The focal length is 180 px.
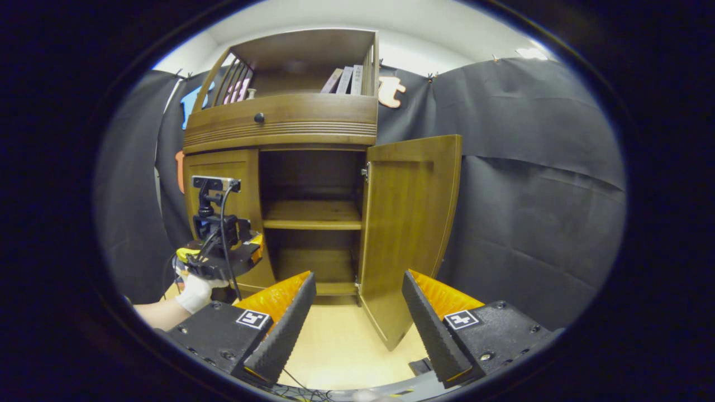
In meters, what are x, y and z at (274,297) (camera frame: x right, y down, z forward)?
(-0.058, 0.072, 0.098)

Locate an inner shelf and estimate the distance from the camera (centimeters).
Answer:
(313, 215), 52.7 centimeters

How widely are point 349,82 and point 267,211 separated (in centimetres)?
63.6

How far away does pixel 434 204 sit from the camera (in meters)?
0.193

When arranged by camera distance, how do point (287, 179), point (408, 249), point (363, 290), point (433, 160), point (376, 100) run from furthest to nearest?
point (287, 179) > point (363, 290) > point (376, 100) > point (408, 249) > point (433, 160)

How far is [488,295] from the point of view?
60.5 cm

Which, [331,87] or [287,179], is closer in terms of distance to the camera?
[331,87]

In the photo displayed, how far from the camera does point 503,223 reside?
1.984ft

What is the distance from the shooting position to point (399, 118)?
96.5cm

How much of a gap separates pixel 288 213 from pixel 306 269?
0.299 meters

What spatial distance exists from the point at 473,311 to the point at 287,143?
44.7cm

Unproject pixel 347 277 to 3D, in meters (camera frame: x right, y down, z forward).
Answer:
(-0.044, 0.315, 0.630)

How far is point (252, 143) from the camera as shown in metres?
0.352

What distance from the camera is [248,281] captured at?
46.8 cm

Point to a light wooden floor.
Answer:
(335, 346)

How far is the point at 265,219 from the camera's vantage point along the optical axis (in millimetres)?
467

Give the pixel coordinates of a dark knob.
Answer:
[259,118]

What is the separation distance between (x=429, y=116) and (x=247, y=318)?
1.330 metres

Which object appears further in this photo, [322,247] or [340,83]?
[322,247]

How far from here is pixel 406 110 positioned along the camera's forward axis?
968mm
